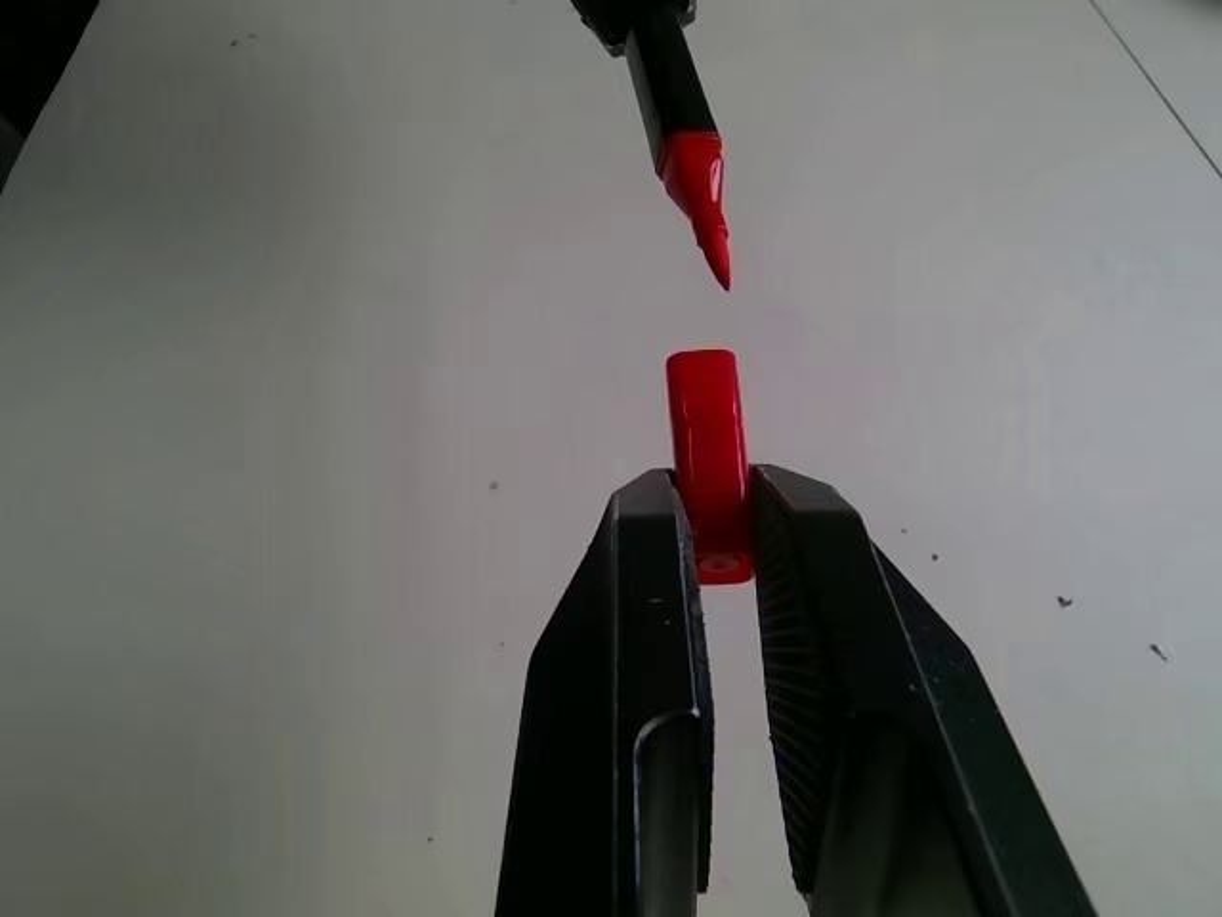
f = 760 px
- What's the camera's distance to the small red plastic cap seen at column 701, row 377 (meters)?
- ~0.102 meters.
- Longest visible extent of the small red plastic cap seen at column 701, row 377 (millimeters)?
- ~32 millimeters.
